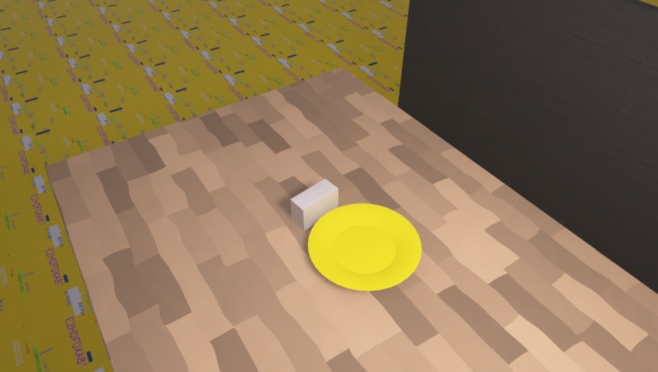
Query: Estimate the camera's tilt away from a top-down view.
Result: Around 47 degrees
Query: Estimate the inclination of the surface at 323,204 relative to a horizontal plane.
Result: Around 90 degrees
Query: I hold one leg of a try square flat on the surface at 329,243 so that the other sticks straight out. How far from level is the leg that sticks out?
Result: Around 66 degrees
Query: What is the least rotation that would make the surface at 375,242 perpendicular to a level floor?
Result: Around 90 degrees
